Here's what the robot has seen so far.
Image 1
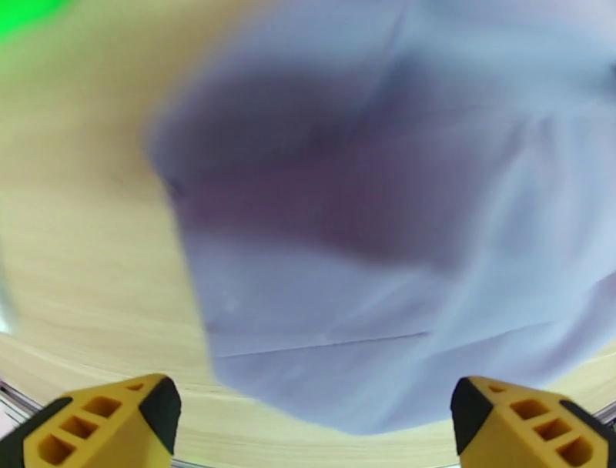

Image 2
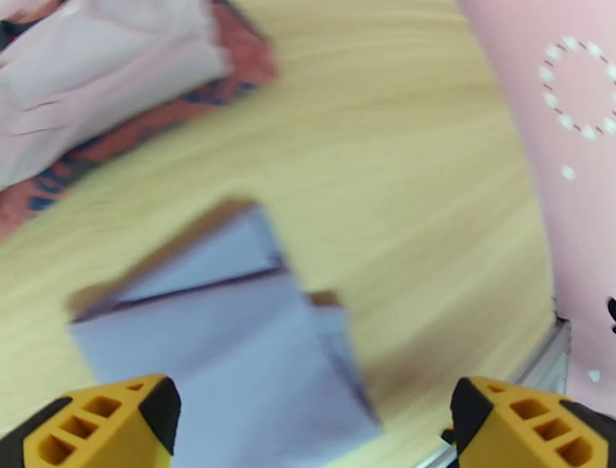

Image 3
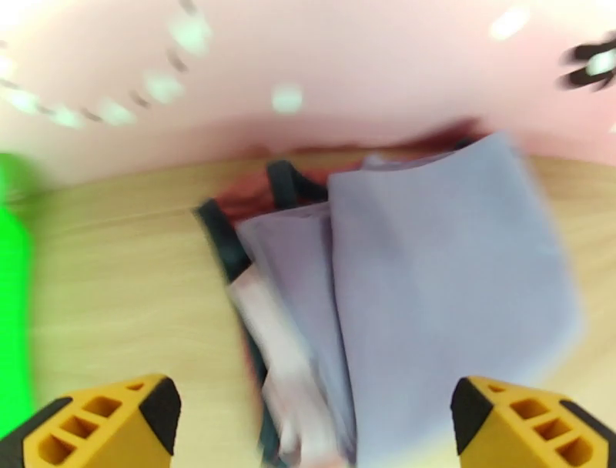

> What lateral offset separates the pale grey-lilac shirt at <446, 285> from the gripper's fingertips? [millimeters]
Right: 93mm
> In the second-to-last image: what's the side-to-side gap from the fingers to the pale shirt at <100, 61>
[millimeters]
Left: 165mm
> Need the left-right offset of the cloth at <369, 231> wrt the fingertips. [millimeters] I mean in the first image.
Right: 27mm
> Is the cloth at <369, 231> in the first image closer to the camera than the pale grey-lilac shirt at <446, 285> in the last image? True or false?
True
